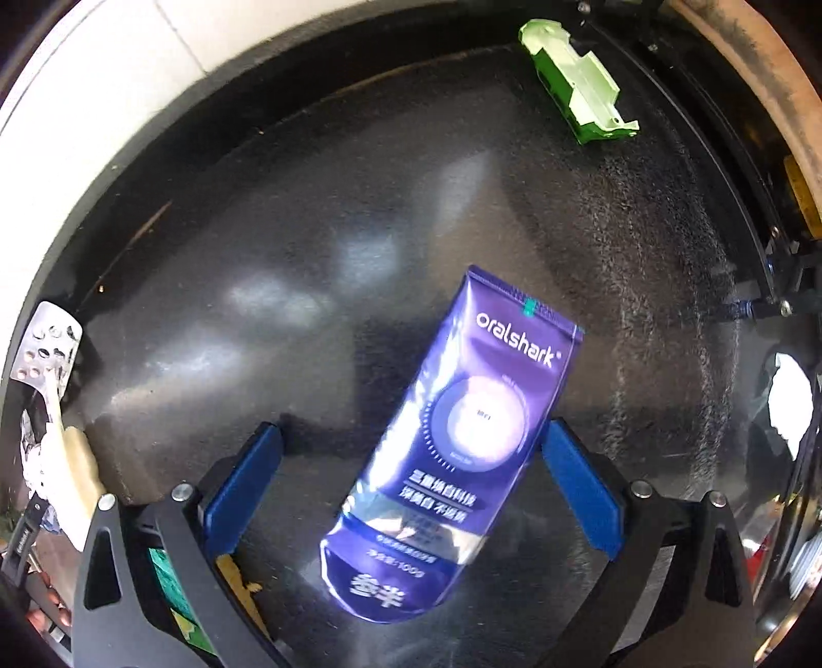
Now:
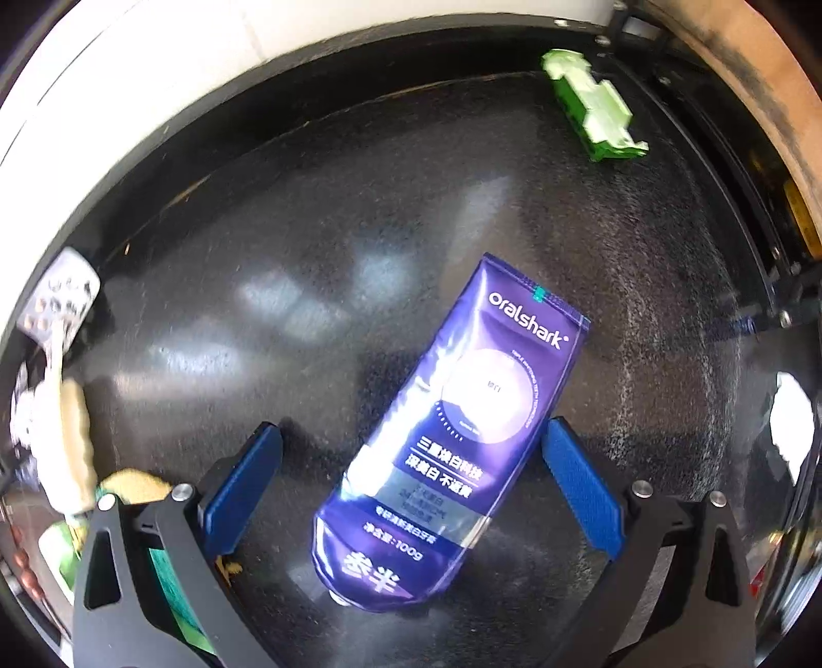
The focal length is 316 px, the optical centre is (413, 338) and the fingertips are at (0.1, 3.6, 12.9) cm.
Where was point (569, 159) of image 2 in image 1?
[553, 144]
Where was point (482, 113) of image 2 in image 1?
[453, 98]
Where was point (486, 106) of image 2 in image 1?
[458, 89]
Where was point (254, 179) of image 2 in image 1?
[211, 203]
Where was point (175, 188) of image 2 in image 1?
[137, 221]
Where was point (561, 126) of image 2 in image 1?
[542, 106]
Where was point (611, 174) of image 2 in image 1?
[599, 157]
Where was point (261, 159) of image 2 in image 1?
[217, 180]
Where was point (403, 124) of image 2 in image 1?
[366, 121]
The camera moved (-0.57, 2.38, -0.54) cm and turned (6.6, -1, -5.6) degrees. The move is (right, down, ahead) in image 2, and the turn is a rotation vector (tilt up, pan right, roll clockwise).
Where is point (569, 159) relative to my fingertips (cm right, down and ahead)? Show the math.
In image 1: (553, 144)
Lens distortion: too large to triangulate
Depth ~ 13.5 cm
Right of the camera ~ 8.5 cm
Down from the camera ~ -9.7 cm
From the fingertips = (right, down, depth) - fingertips = (8.5, -9.7, 13.5) - (0.1, 3.6, 12.9) = (8.4, -13.3, 0.6) cm
If I closed now, would that point be between the fingertips? no
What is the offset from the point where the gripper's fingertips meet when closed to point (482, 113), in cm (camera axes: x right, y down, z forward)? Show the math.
In image 1: (453, 98)
Lens distortion: too large to triangulate
Depth ~ 13.9 cm
Right of the camera ~ 3.8 cm
Down from the camera ~ -12.5 cm
From the fingertips = (right, down, depth) - fingertips = (3.8, -12.5, 13.9) - (0.1, 3.6, 12.9) = (3.7, -16.1, 1.0) cm
If I closed now, would that point be between the fingertips? no
